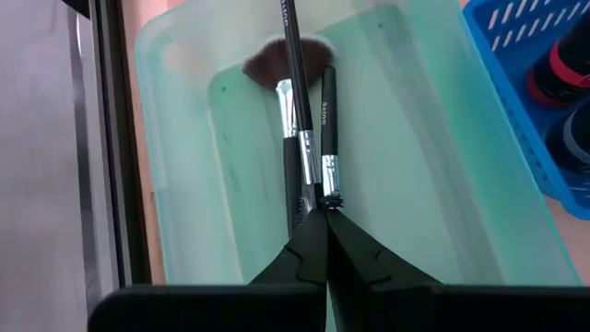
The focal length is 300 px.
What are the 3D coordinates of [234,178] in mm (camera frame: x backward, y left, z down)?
(-236, 50, 7)

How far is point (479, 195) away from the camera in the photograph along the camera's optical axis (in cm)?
18.3

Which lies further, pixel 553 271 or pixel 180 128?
pixel 180 128

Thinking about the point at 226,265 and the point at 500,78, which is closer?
the point at 500,78

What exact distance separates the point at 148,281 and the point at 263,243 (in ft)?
0.339

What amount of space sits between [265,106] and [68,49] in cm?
200.0

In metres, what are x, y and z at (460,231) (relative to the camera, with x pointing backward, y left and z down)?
(-0.183, -0.100, 0.038)

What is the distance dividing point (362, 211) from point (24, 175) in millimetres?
2088

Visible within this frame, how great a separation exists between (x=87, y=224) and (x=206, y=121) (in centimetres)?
153.3

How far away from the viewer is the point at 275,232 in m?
0.219

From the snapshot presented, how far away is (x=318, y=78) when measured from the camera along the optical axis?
8.77 inches

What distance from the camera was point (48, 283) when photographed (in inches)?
57.10

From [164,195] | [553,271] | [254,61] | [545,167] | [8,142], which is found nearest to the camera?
[545,167]

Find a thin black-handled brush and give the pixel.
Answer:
(300, 111)

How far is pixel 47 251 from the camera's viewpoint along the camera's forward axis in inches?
58.32

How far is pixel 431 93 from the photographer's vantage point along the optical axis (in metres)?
0.201

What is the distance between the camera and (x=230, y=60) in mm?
254

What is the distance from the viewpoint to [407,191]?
0.196 meters
